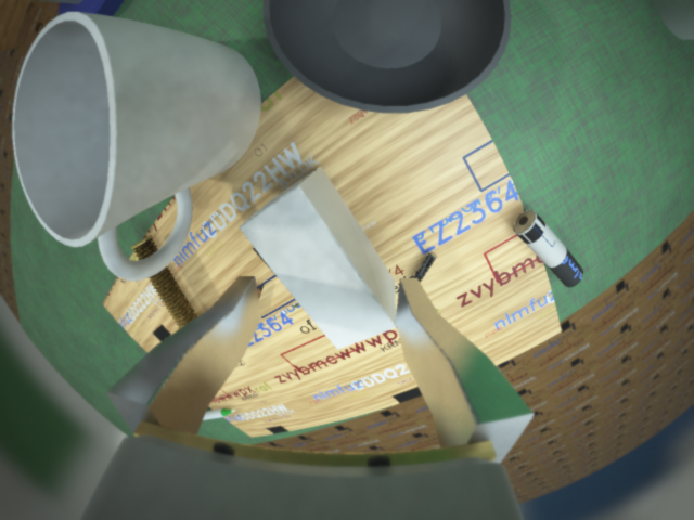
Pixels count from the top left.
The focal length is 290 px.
the marker at (x=217, y=413) observed depth = 29.8 centimeters
larger camera distance the battery at (x=548, y=247) or the bowl at (x=389, y=49) = The battery
distance the battery at (x=548, y=247) to the surface at (x=278, y=407) = 29.5 centimeters
depth margin the surface at (x=588, y=275) over the box at (x=324, y=260) = 3.6 centimeters
more distant of the surface at (x=487, y=139) / the mug at (x=154, y=127) = The surface at (x=487, y=139)
